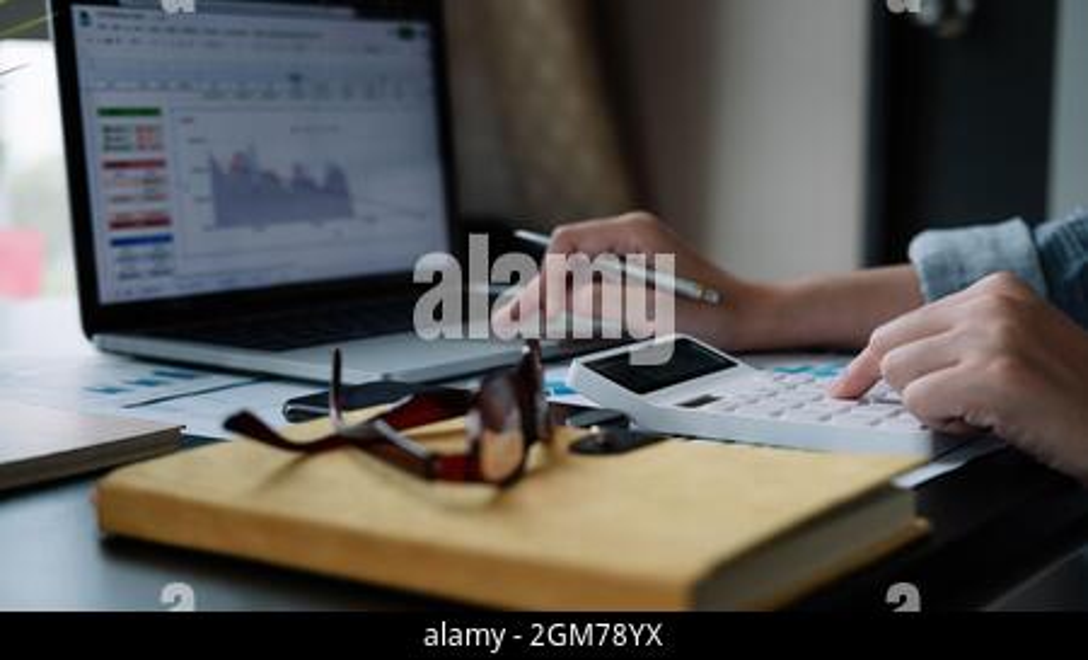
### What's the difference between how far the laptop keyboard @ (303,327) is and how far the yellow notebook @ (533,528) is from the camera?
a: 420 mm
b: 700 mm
a

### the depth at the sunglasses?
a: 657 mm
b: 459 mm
a

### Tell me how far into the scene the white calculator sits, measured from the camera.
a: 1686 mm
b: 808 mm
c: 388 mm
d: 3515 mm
b

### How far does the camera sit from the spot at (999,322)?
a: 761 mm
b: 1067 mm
a

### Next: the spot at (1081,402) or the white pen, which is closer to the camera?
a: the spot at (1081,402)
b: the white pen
a

